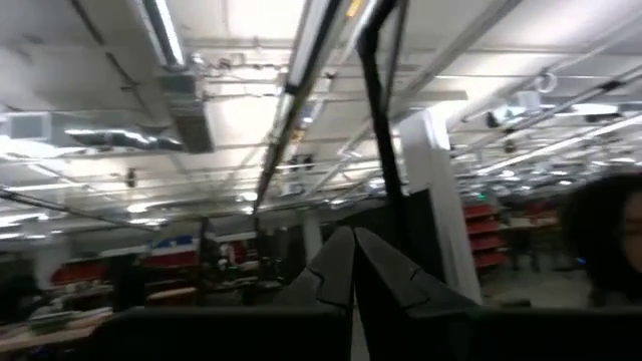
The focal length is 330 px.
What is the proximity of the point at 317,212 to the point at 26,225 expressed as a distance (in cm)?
355.0

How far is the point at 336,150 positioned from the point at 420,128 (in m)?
1.083

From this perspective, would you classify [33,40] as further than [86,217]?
No

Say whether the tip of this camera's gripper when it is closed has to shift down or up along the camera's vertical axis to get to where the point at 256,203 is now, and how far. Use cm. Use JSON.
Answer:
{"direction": "down", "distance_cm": 23.1}

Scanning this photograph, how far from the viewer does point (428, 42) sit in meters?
2.440

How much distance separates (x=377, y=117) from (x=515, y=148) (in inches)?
159.99

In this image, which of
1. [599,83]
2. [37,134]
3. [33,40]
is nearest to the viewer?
[33,40]

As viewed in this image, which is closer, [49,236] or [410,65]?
[410,65]

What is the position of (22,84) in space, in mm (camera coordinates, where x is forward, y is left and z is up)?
(2254, 2110, 694)

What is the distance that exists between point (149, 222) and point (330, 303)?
4.725 metres

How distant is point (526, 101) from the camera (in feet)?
10.703

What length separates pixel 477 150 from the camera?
4.148 metres

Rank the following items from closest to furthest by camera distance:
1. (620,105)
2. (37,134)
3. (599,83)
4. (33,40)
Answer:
(33,40), (37,134), (599,83), (620,105)

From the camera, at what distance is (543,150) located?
412.4 cm

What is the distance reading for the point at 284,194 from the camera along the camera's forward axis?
4.291 m

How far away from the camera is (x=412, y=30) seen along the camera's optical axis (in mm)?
2295

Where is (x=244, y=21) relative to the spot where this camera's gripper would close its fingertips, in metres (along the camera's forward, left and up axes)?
(1.870, 0.498, 1.013)

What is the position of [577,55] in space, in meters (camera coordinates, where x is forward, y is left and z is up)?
(2.793, -2.203, 1.114)

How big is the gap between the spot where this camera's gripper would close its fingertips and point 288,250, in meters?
4.022

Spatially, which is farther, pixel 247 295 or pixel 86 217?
pixel 86 217

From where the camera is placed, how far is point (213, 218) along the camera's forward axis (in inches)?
168.76

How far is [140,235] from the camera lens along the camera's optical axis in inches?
163.07

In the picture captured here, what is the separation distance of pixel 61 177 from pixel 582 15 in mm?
5071

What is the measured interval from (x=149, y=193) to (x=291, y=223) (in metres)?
1.869

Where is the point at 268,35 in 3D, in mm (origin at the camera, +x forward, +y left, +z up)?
(2113, 363, 968)

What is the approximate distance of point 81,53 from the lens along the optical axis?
2077 mm

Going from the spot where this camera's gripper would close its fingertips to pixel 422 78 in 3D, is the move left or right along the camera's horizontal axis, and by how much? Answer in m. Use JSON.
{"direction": "right", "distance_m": 0.801}
